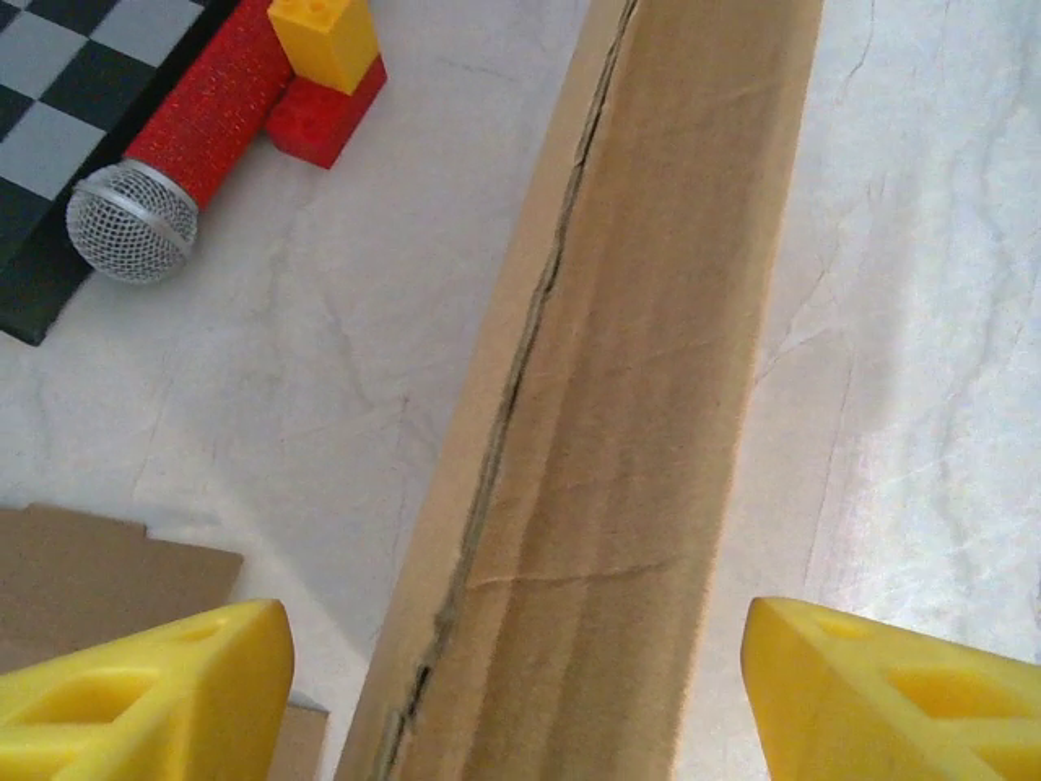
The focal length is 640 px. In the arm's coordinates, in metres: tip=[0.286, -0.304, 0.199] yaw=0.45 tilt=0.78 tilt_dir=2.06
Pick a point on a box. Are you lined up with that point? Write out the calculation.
Box: at (88, 581)
Spot straight below the gripper: (530, 619)
Error right in the picture ≈ -0.180 m
Error up in the picture ≈ 0.015 m
Picture right, in the arm's axes = (cos(yaw), sin(yaw)) = (cos(0.45), sin(0.45)) = (0.900, 0.435)
Picture up, in the arm's axes = (-sin(yaw), cos(yaw)) = (-0.435, 0.900)
Move = error right × picture right + error up × picture up = -0.180 × (0.900, 0.435) + 0.015 × (-0.435, 0.900) = (-0.169, -0.065) m
Target = tip + move = (0.286, -0.304) + (-0.169, -0.065) = (0.117, -0.369) m
Distance to move = √((-0.169)² + (-0.065)²) = 0.181 m
Lined up (within 0.02 m)? 0.181 ≥ 0.02, so no
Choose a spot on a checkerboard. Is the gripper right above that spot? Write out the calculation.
Checkerboard: at (88, 65)
Spot straight below the gripper: (530, 619)
Error right in the picture ≈ -0.203 m
Error up in the picture ≈ 0.247 m
Picture right, in the arm's axes = (cos(yaw), sin(yaw)) = (cos(0.45), sin(0.45)) = (0.900, 0.435)
Picture up, in the arm's axes = (-sin(yaw), cos(yaw)) = (-0.435, 0.900)
Move = error right × picture right + error up × picture up = -0.203 × (0.900, 0.435) + 0.247 × (-0.435, 0.900) = (-0.290, 0.134) m
Target = tip + move = (0.286, -0.304) + (-0.290, 0.134) = (-0.004, -0.170) m
Distance to move = √((-0.290)² + 0.134²) = 0.319 m
Lined up (within 0.02 m)? 0.319 ≥ 0.02, so no
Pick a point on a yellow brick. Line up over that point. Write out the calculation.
Yellow brick: at (327, 36)
Spot straight below the gripper: (530, 619)
Error right in the picture ≈ -0.085 m
Error up in the picture ≈ 0.244 m
Picture right, in the arm's axes = (cos(yaw), sin(yaw)) = (cos(0.45), sin(0.45)) = (0.900, 0.435)
Picture up, in the arm's axes = (-sin(yaw), cos(yaw)) = (-0.435, 0.900)
Move = error right × picture right + error up × picture up = -0.085 × (0.900, 0.435) + 0.244 × (-0.435, 0.900) = (-0.183, 0.183) m
Target = tip + move = (0.286, -0.304) + (-0.183, 0.183) = (0.103, -0.121) m
Distance to move = √((-0.183)² + 0.183²) = 0.259 m
Lined up before moving (within 0.02 m)? 0.259 ≥ 0.02, so no
